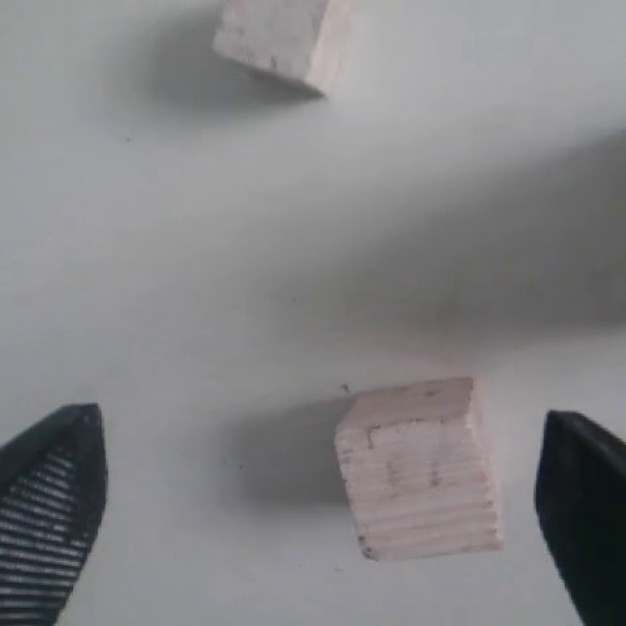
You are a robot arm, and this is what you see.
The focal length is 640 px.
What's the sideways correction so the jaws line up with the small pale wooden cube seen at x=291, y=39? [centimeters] 1.2 to the left
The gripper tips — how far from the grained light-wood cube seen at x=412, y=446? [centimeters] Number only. 10.7
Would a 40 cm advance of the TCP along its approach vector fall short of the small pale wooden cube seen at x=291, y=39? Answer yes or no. No.
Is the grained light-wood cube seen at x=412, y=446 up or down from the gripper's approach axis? down
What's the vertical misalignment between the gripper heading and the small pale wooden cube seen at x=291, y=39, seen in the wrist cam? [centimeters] 7.3 up
